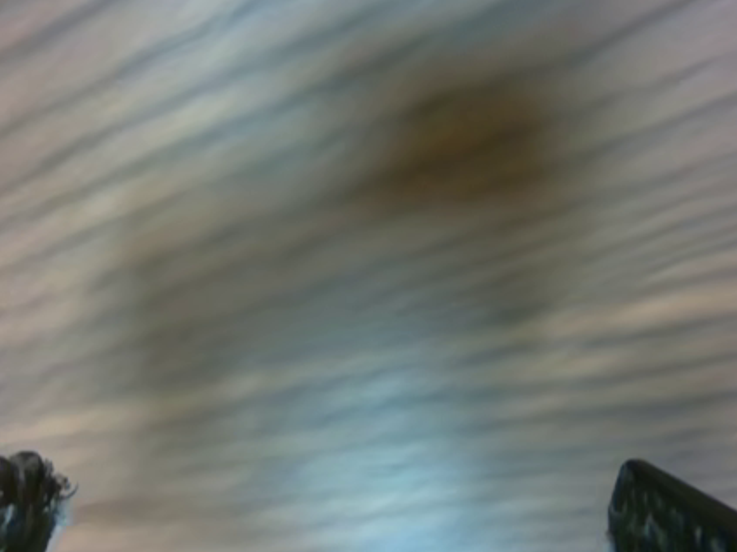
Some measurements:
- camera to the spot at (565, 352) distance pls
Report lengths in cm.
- 12.2 cm
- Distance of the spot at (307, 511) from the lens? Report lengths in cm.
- 14.0 cm
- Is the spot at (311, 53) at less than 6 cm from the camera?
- no
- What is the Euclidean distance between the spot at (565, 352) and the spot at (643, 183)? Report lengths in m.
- 0.038 m
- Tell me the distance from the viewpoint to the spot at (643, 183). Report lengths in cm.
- 11.0 cm
